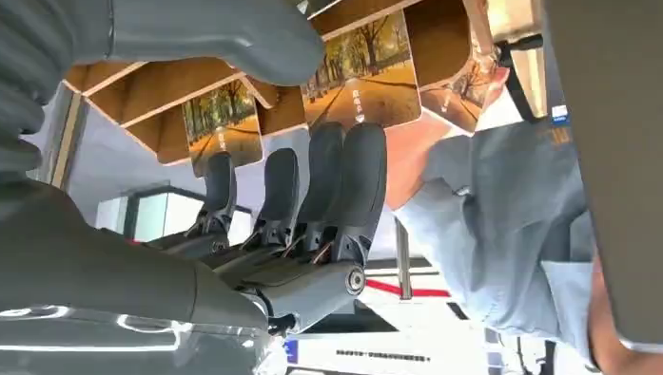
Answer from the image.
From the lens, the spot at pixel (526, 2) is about 0.321 meters away.
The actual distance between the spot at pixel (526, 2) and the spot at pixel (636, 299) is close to 0.252 meters.
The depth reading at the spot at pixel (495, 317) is 0.643 meters.
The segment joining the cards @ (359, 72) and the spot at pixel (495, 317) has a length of 0.579 meters.
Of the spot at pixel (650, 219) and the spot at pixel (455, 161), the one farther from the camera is the spot at pixel (455, 161).
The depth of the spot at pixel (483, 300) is 0.633 meters.
